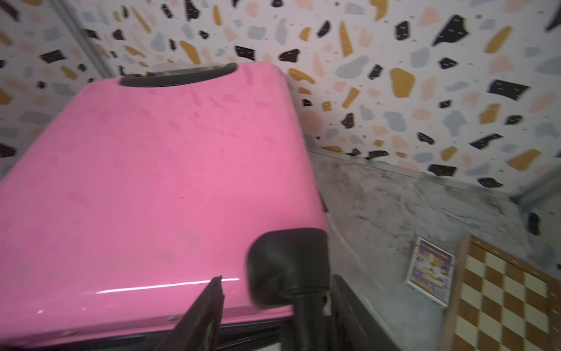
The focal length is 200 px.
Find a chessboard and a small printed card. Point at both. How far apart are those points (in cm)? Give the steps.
Chessboard: pixel (501, 303), depth ≈ 29.4 cm
Small printed card: pixel (431, 270), depth ≈ 33.5 cm
Gap across the image ≈ 7.8 cm
Depth gap = 33.5 - 29.4 = 4.1 cm
Distance = sqrt(gap across the image^2 + depth gap^2) = sqrt(7.8^2 + 4.1^2) = 8.8 cm
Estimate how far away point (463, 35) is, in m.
0.315
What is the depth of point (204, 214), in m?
0.171
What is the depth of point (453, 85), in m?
0.360
